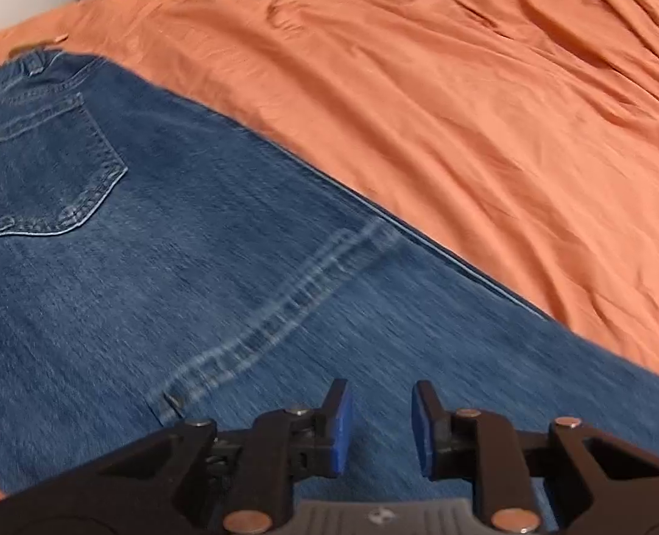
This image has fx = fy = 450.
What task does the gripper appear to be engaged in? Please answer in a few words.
Handling a pair of jeans, possibly to fold them
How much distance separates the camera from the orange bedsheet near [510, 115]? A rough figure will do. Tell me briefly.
Approximately 456 mm.
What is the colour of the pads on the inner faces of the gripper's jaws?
Blue
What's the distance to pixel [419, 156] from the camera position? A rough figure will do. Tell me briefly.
Looks like 353 mm.
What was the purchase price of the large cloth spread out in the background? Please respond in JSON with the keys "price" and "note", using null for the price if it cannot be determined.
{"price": null, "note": "The purchase price cannot be determined from the photo."}
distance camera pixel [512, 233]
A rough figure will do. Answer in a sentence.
It's roughly 315 mm from the lens.
